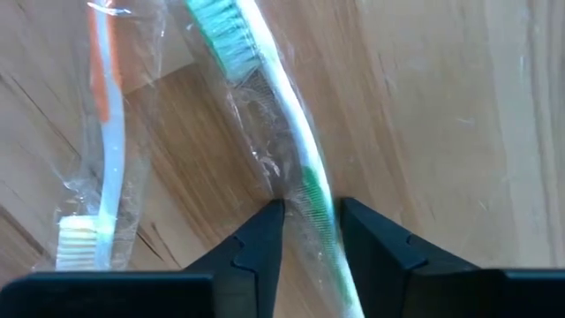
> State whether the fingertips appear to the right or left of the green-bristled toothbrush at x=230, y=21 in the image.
Right
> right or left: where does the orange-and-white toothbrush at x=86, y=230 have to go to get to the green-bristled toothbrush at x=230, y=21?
Right
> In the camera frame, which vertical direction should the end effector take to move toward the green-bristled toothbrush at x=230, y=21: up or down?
Up
